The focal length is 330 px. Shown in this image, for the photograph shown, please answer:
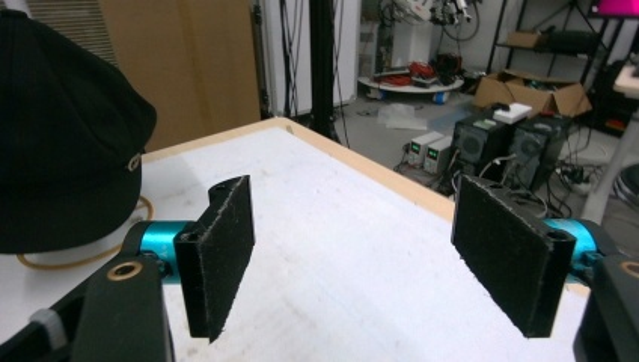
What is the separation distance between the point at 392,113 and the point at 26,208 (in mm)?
2601

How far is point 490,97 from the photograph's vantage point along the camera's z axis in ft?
8.088

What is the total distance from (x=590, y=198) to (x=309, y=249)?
1.709m

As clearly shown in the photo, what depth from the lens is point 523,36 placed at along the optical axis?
2597 mm

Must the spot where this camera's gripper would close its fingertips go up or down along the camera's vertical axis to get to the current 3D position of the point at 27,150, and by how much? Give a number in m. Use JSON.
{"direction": "up", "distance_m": 0.034}

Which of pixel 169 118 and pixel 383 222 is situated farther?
pixel 169 118

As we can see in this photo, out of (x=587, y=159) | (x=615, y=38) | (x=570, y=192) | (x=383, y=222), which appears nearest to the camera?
(x=383, y=222)

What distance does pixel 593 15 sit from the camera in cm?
132.1

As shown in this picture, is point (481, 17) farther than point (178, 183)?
Yes

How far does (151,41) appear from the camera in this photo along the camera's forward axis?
1.737 m

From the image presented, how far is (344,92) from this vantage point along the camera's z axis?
2.703 metres

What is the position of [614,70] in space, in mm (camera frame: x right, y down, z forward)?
(1984, -743, 2192)

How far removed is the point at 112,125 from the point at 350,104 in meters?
2.671

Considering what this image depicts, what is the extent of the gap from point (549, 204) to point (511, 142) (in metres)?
0.353

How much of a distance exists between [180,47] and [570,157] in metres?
2.369

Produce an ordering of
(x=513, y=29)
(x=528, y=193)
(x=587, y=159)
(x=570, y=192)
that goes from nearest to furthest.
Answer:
(x=528, y=193), (x=570, y=192), (x=587, y=159), (x=513, y=29)

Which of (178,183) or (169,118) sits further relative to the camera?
(169,118)

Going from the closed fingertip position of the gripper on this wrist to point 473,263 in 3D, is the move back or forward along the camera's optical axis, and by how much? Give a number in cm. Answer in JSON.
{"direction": "back", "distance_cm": 2.0}

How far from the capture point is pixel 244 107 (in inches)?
84.90

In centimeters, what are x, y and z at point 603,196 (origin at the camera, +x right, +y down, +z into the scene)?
(132.6, 7.6, 151.7)

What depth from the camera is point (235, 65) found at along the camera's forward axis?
79.13 inches

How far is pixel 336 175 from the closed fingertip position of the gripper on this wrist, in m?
0.444

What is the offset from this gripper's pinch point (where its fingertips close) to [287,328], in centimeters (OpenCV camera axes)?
(-4.0, 13.4, 20.0)

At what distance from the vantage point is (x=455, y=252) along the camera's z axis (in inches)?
15.54

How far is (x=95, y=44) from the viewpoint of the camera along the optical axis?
2.171 meters

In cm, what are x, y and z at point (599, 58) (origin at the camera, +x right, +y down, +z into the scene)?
(206.5, -90.4, 240.2)

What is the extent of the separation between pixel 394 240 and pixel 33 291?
41.3 centimetres
